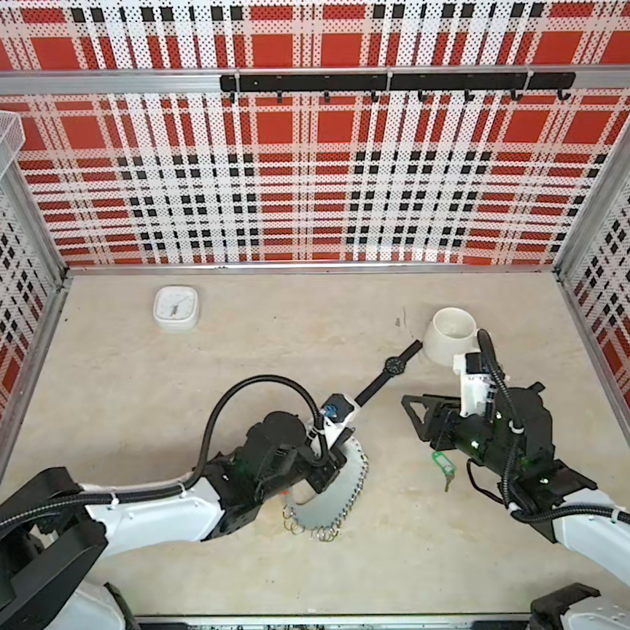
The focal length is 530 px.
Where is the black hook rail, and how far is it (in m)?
(376, 84), 0.920 m
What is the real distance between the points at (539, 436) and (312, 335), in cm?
55.8
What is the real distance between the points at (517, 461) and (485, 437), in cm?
8.1
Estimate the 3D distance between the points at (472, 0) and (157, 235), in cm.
77.5
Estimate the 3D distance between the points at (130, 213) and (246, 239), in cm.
26.5
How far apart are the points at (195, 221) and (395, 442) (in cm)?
65.2
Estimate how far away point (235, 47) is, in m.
0.900
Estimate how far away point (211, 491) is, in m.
0.616
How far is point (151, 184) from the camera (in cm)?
113.0
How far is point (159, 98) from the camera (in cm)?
97.3
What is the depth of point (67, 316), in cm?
116.6
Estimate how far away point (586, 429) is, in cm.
97.7
